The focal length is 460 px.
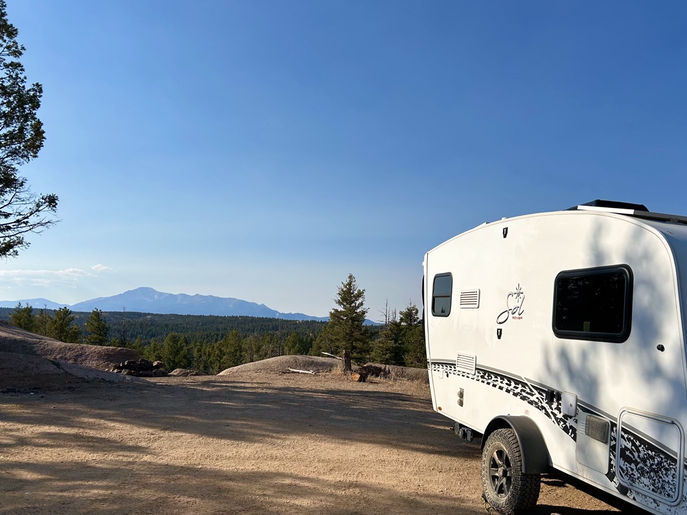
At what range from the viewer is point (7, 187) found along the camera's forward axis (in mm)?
14229

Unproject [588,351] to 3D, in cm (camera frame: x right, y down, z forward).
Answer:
(233, 90, 440)

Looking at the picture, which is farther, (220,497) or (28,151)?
(28,151)

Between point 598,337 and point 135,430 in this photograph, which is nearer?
point 598,337

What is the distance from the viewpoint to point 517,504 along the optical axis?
472 centimetres

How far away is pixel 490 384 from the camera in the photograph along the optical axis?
593 centimetres

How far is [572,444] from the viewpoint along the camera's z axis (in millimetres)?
4466

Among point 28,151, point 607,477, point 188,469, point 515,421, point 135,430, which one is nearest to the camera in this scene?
point 607,477

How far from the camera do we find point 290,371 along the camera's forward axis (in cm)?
1879

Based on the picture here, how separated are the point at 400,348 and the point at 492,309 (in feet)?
130

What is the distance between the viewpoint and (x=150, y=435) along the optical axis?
800 cm

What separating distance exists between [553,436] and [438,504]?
1.64 m

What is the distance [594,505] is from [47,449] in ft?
24.8

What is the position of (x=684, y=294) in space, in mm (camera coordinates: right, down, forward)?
(2642, 288, 3584)

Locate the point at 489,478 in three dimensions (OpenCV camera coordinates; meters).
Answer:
(1.68, 2.54, 5.30)

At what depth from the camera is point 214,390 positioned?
13.4 meters

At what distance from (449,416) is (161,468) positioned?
4218 millimetres

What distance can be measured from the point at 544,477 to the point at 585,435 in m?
2.64

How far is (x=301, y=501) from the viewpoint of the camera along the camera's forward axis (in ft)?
17.5

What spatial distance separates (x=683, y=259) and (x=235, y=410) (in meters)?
9.27

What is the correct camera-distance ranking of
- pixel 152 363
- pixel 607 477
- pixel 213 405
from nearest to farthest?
pixel 607 477 < pixel 213 405 < pixel 152 363

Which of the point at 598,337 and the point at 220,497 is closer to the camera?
the point at 598,337

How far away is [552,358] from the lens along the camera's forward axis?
487 cm
